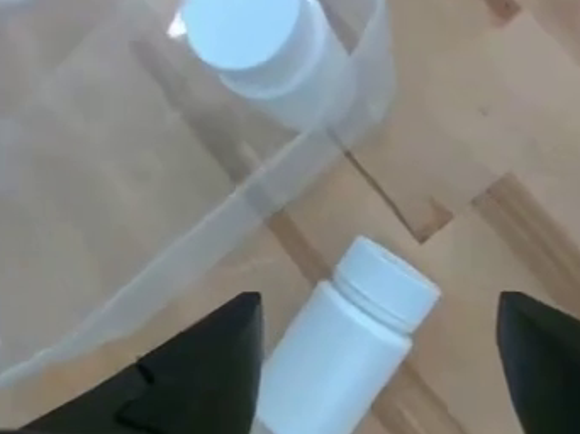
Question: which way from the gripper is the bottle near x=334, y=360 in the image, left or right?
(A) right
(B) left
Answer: B

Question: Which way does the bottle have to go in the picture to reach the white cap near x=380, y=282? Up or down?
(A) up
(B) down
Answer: A

